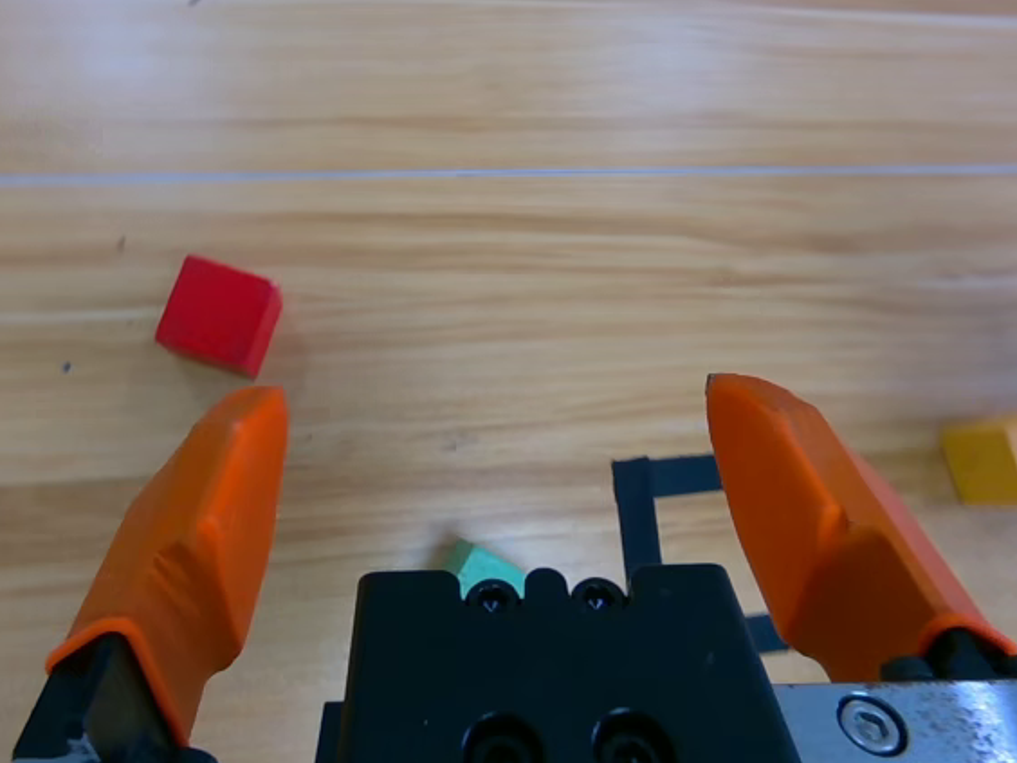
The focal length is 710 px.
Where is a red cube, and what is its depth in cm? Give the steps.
Pixel: (217, 311)
Edges: (204, 363), (236, 269)
Apparent size = √((236 - 204)² + (363 - 269)²) = 99 px
Physical size ≈ 4.2 cm
Depth = focal length × physical size / apparent size = 710 × 4.2 / 99 = 30.1 cm
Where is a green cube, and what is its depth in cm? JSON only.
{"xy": [482, 565], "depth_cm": 30.9}
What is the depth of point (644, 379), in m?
0.359
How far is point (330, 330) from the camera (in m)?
0.339
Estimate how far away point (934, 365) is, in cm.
38.5
